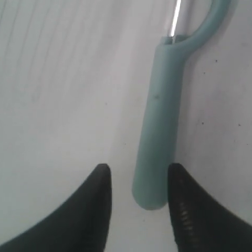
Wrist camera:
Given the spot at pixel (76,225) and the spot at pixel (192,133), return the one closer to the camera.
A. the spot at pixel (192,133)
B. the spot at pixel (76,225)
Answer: B.
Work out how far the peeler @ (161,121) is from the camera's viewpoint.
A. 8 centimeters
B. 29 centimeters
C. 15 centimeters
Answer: C.
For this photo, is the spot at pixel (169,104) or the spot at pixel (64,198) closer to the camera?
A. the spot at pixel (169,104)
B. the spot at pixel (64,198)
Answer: A.
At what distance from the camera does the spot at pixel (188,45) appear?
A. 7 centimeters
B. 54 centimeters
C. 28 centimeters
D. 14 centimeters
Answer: D.
